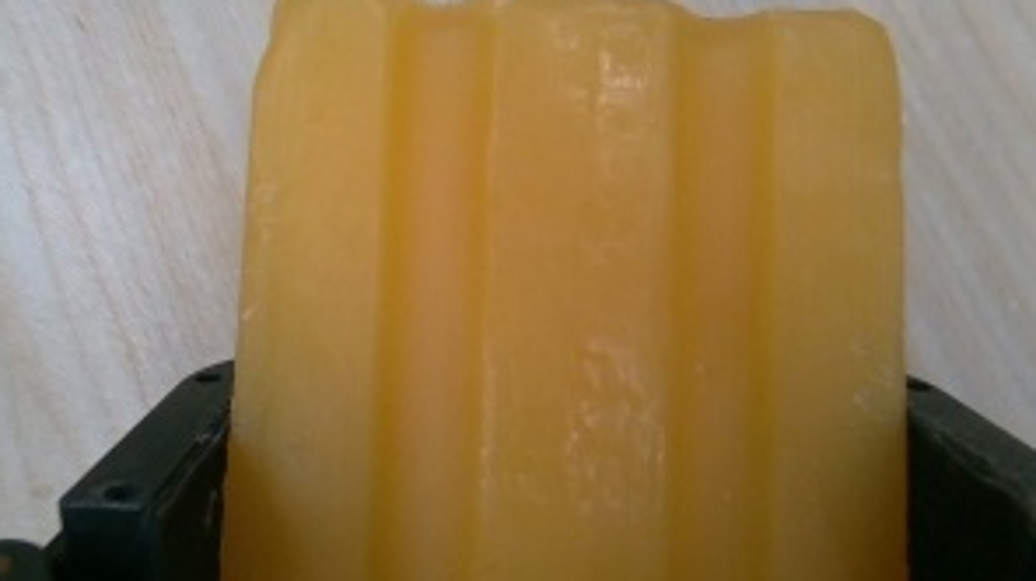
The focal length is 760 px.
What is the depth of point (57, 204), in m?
0.111
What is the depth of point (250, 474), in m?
0.077
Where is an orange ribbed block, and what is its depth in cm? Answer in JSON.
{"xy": [568, 484], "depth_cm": 7.5}
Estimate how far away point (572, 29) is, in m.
0.081
